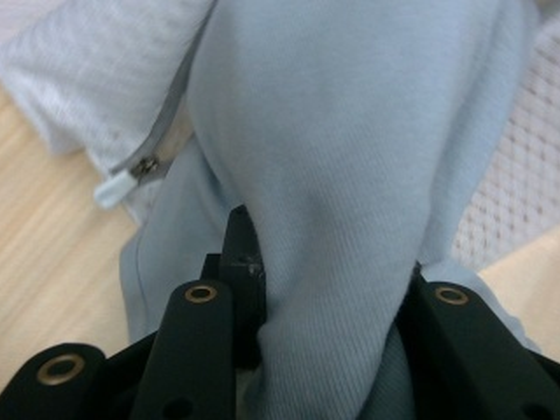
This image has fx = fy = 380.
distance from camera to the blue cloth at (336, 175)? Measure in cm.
7.5

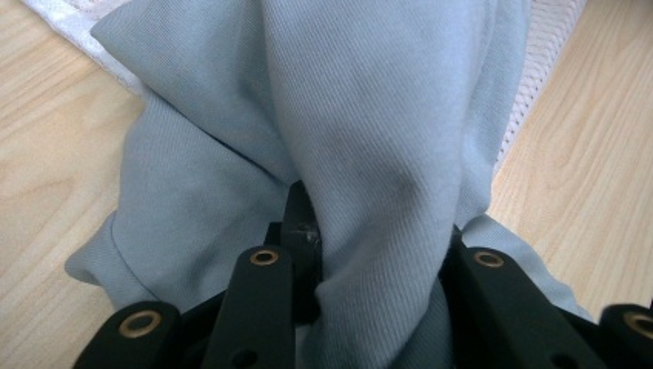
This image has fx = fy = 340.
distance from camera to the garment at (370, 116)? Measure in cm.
7.3

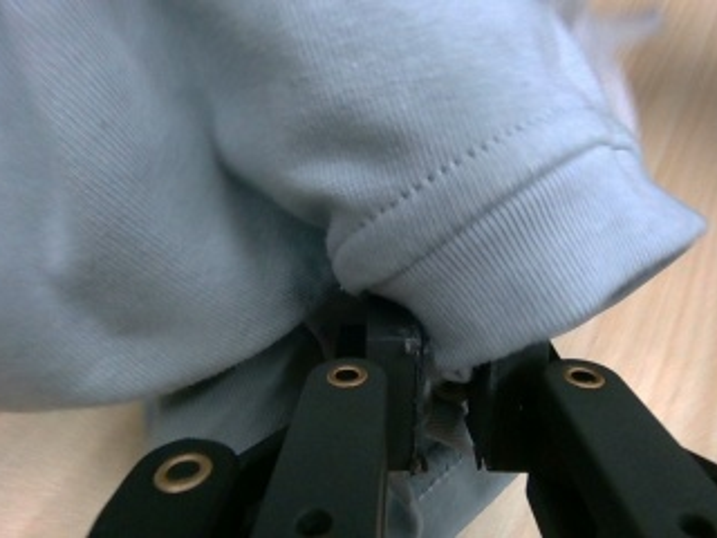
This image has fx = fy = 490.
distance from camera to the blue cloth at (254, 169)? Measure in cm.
7.8

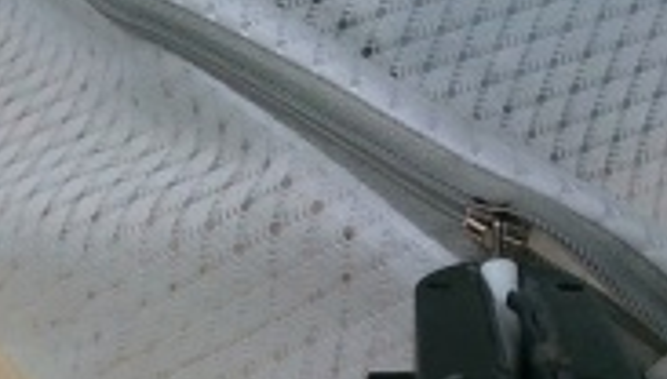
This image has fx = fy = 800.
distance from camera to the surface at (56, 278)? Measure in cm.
16.7

